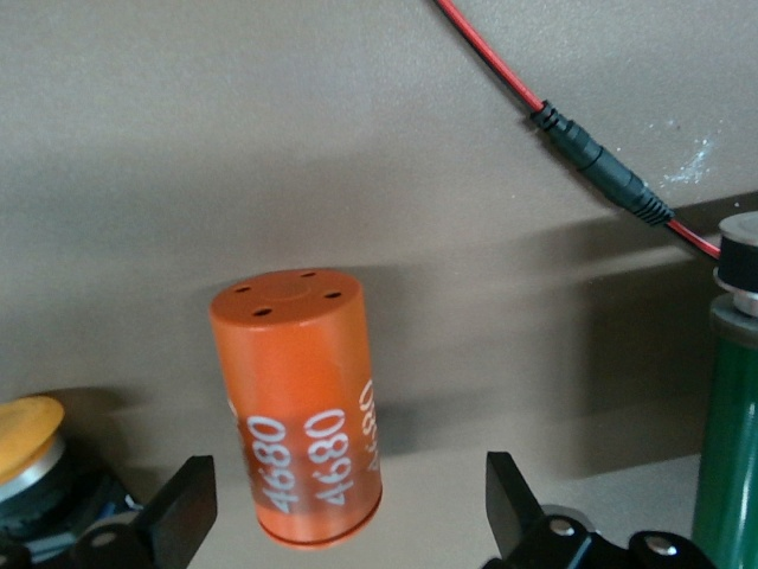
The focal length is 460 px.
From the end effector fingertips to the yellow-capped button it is 107 millimeters.
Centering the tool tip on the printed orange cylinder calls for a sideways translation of 12 millimeters left.
